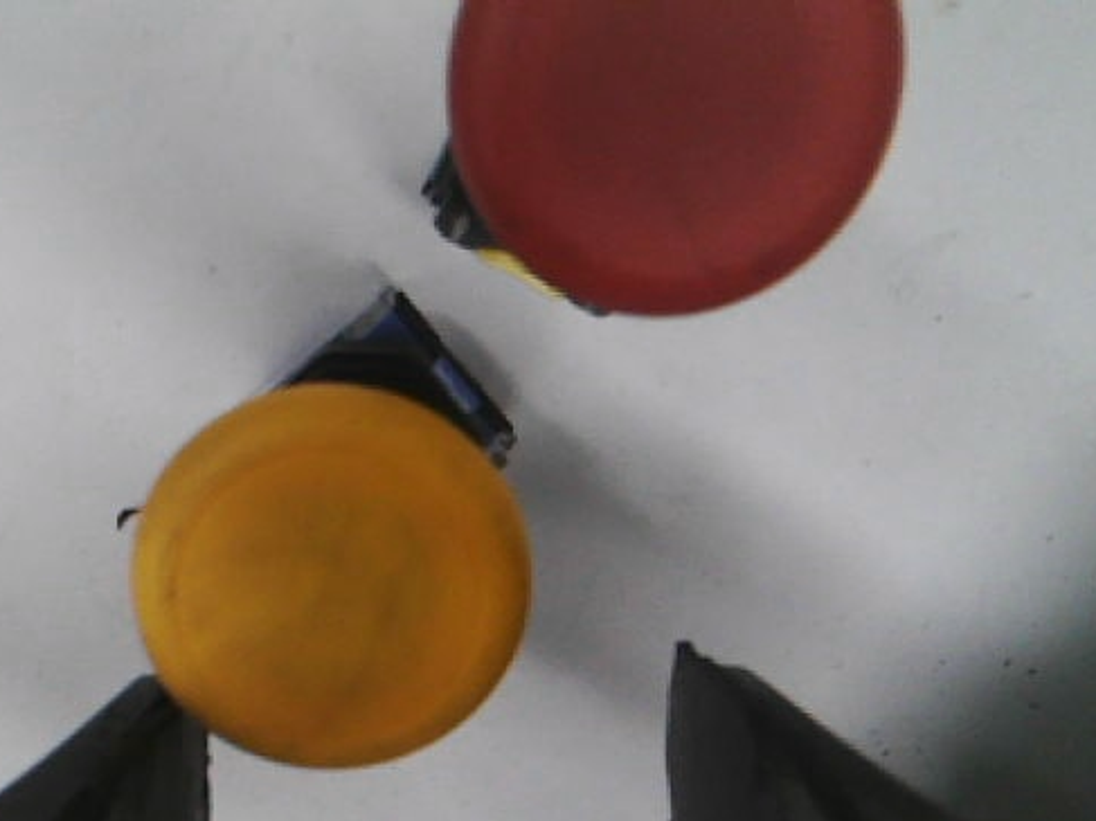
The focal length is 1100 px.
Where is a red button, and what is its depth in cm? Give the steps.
Pixel: (662, 151)
Endpoints: (455, 157), (881, 157)
Span in pixels = 881 - 455 = 426 px
Actual span ≈ 3.7 cm
Distance = focal length · actual span / span in pixels = 1100 · 3.7 / 426 = 9.6 cm
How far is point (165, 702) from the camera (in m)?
0.112
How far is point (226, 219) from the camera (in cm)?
16.7
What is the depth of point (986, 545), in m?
0.184
